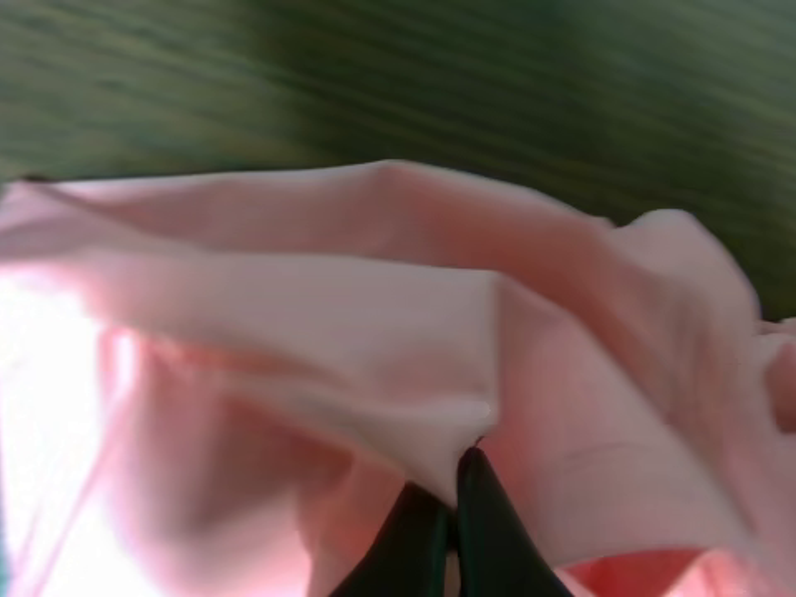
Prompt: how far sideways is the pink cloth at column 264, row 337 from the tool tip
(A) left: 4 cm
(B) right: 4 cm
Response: (A) left: 4 cm

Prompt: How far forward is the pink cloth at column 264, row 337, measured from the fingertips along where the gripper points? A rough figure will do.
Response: 3 cm

